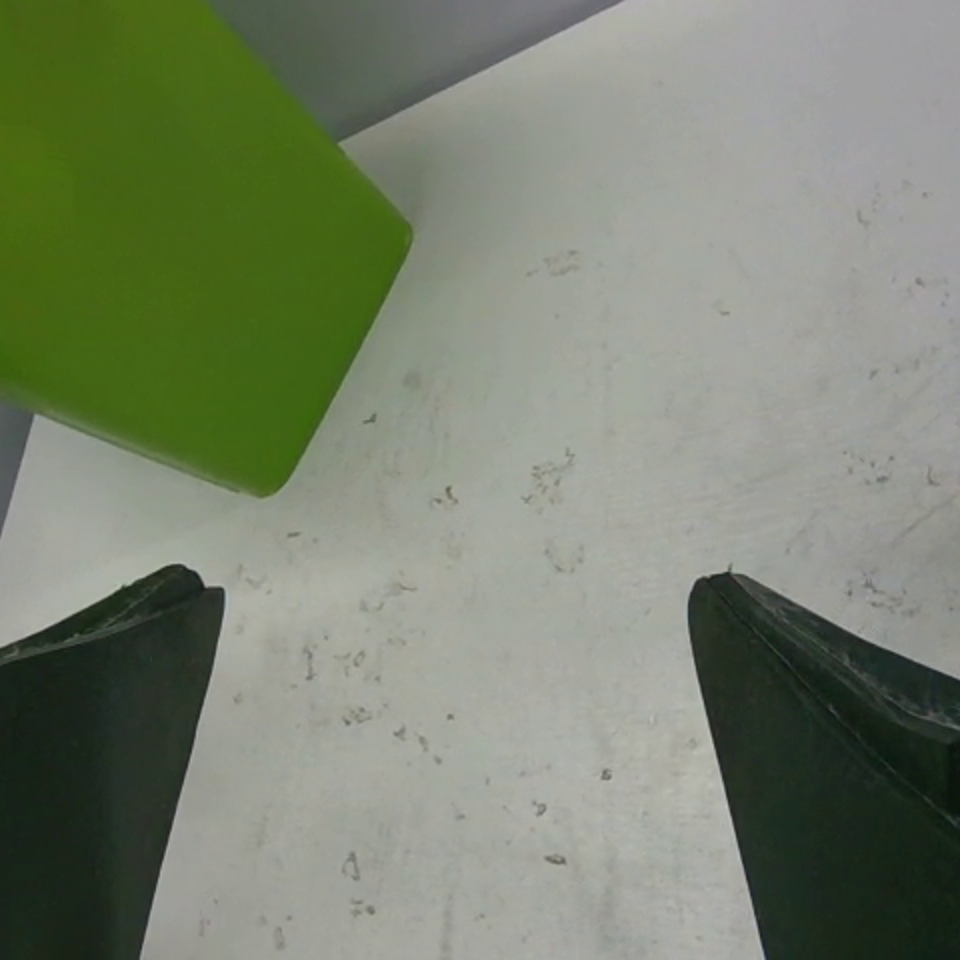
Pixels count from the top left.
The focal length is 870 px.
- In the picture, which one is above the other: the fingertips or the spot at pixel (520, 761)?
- the fingertips
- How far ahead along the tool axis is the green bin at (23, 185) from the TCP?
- ~29.5 cm
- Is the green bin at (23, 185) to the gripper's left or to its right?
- left
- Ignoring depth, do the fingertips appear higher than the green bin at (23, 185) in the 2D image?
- no
